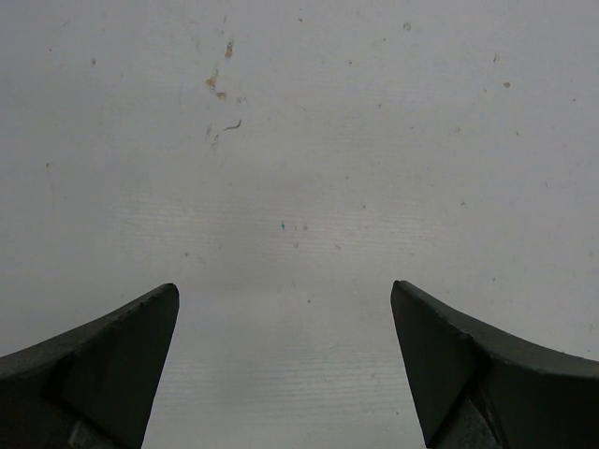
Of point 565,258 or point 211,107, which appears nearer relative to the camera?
point 211,107

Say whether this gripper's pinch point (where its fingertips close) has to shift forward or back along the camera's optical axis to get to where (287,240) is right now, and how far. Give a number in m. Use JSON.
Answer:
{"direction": "forward", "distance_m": 0.144}

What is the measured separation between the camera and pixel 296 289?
0.29 m

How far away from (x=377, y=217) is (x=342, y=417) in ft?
0.53

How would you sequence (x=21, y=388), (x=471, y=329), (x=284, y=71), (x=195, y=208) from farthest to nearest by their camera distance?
1. (x=284, y=71)
2. (x=195, y=208)
3. (x=471, y=329)
4. (x=21, y=388)

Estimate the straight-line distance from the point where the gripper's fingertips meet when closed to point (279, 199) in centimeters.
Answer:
15.5

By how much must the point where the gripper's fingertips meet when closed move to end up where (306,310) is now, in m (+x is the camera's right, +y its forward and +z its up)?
(0.009, 0.140, -0.041)

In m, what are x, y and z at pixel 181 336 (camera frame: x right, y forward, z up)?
(-0.093, 0.273, -0.082)

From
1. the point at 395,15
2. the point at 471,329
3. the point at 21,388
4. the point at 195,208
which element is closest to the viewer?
the point at 21,388

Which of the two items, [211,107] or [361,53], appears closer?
[211,107]

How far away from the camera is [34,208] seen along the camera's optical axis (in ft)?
0.88

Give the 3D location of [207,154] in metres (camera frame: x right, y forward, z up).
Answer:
(-0.078, 0.291, 0.058)

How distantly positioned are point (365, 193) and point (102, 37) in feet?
0.81

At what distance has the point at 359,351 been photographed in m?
0.29

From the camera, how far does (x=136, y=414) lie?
109 millimetres

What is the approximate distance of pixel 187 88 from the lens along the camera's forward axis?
0.967 feet

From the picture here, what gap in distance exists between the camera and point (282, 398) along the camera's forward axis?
0.912 ft

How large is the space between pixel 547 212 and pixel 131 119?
1.206 ft

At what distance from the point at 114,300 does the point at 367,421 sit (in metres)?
0.21

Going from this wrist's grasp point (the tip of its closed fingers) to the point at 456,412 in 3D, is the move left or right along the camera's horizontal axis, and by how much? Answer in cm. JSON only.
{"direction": "right", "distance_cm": 4.6}

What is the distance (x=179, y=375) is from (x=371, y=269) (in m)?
0.17

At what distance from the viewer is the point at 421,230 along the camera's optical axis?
0.31 meters

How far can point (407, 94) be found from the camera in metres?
0.32

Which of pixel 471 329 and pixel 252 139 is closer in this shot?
pixel 471 329

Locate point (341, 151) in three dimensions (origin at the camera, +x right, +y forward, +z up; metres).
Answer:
(0.030, 0.307, 0.064)

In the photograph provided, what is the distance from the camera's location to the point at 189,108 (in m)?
0.29

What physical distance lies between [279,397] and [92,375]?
216 millimetres
